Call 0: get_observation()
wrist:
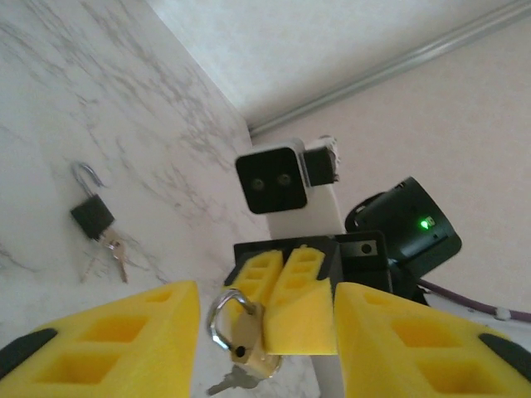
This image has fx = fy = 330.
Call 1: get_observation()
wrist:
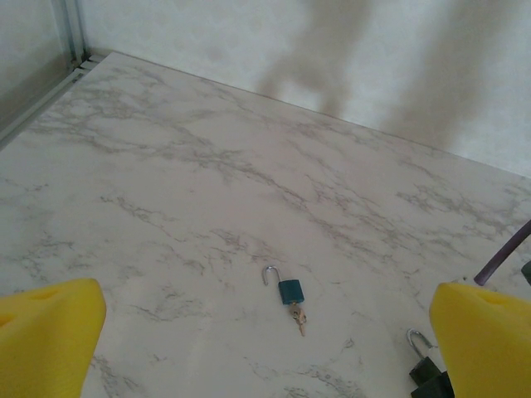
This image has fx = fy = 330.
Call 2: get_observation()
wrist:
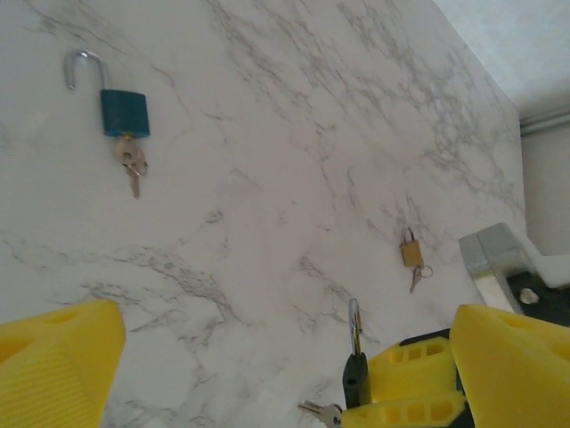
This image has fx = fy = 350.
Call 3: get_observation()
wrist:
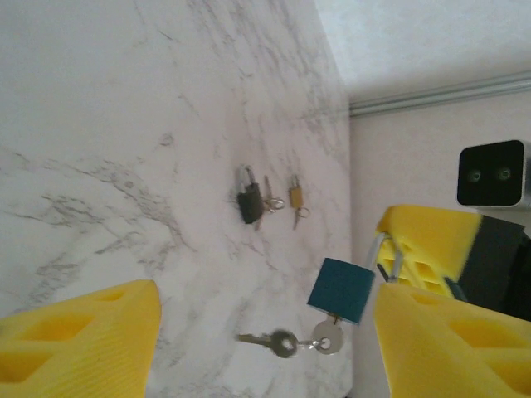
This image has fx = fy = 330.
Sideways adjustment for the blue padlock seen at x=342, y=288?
3.4 cm right.
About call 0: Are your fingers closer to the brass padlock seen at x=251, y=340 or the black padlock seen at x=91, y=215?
The brass padlock.
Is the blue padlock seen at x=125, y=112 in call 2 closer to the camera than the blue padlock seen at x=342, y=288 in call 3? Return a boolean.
False
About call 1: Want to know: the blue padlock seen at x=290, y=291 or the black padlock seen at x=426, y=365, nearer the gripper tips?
The blue padlock.
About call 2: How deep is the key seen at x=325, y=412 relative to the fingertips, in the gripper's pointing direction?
5.3 cm.
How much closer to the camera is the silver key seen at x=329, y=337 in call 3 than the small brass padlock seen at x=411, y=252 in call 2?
22.7 cm.
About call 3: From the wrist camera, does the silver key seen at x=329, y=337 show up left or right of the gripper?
Right.
